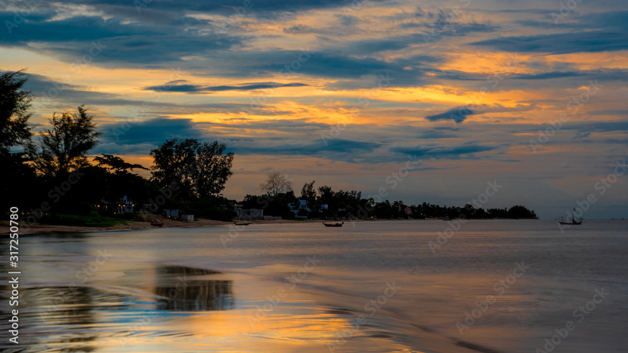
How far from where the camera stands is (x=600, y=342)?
14.0 metres

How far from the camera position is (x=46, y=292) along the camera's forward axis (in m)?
16.0

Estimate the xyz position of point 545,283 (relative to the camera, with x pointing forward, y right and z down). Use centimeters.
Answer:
(2730, 1209, 558)

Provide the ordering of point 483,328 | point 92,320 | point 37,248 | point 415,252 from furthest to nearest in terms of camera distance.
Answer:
point 415,252 > point 37,248 > point 483,328 > point 92,320

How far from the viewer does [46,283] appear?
18.5m

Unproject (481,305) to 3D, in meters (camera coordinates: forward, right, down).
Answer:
(19.45, 6.26, 4.79)

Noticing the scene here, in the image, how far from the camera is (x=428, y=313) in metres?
17.6

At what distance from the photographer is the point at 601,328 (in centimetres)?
1569

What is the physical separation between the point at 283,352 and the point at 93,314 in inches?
221

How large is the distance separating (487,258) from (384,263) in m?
11.2

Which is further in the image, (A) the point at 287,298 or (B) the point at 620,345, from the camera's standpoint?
(A) the point at 287,298

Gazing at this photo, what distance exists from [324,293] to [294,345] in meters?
10.8

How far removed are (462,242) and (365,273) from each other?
159 ft

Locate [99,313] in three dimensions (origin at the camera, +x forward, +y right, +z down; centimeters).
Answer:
(1280, -526, 336)

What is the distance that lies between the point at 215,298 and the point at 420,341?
23.1ft

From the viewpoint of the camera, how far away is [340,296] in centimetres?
2041

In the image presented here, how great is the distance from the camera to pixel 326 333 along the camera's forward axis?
38.5ft

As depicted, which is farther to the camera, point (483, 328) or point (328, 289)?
point (328, 289)

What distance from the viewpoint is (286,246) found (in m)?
58.5

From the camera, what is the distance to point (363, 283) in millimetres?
25812

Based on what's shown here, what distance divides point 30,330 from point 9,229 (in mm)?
58013

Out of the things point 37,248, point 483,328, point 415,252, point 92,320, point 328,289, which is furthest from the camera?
point 415,252

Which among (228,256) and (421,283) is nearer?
(421,283)
